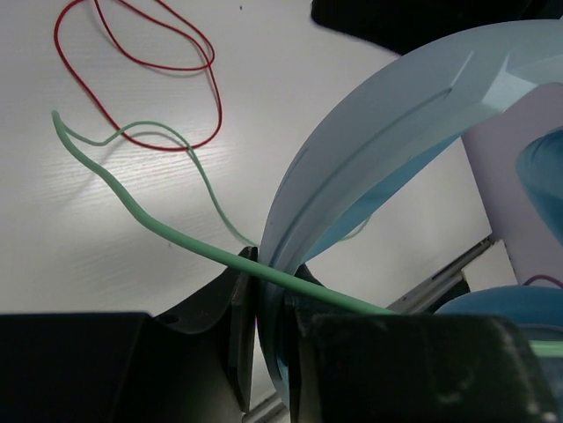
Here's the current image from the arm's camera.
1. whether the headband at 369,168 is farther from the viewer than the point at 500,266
No.
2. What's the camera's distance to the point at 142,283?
33.3 cm, roughly.
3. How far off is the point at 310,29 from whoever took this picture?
Somewhere near 53.7 cm.
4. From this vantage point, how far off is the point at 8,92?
The camera is 29.9 cm from the point at 8,92.
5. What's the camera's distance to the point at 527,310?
I'd say 18.4 cm.
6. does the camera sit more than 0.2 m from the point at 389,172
No.
